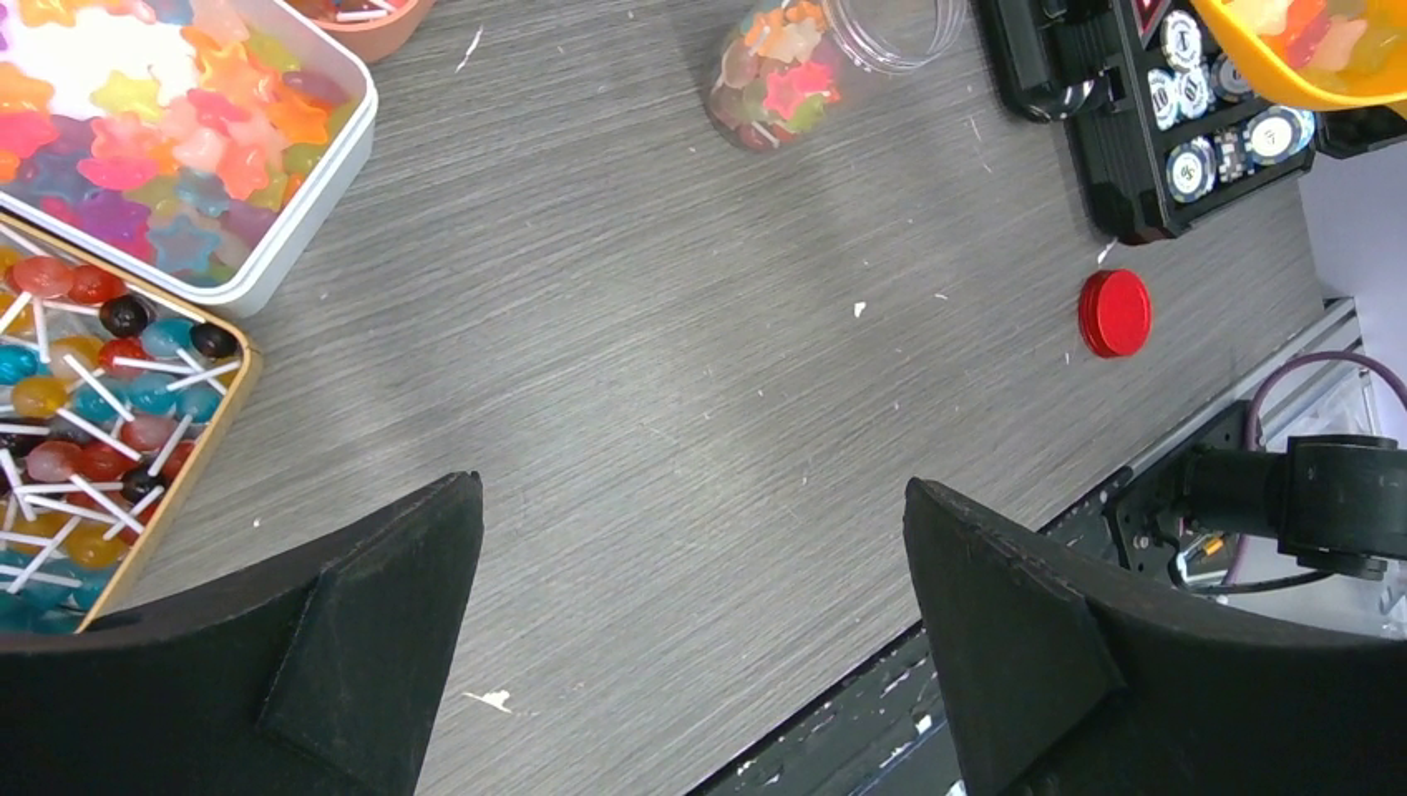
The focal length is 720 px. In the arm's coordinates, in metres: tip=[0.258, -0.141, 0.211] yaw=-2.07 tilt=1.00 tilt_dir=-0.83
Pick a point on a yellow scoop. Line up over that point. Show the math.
Yellow scoop: pixel (1374, 90)
Spot straight below the gripper: (503, 460)
Gap right in the picture ≈ 0.225 m
Gap up in the picture ≈ 0.120 m
Picture right, in the arm's axes = (cos(yaw), sin(yaw)) = (cos(-2.07), sin(-2.07)) = (-0.479, -0.878)
Picture up, in the arm's axes = (-sin(yaw), cos(yaw)) = (0.878, -0.479)
Move = gap right × picture right + gap up × picture up = 0.225 × (-0.479, -0.878) + 0.120 × (0.878, -0.479) = (-0.002, -0.255) m
Target = tip + move = (0.258, -0.141) + (-0.002, -0.255) = (0.256, -0.396) m
Distance to move = √((-0.002)² + (-0.255)²) = 0.255 m
Lined up to begin with (within 0.02 m)? 0.255 ≥ 0.02, so no
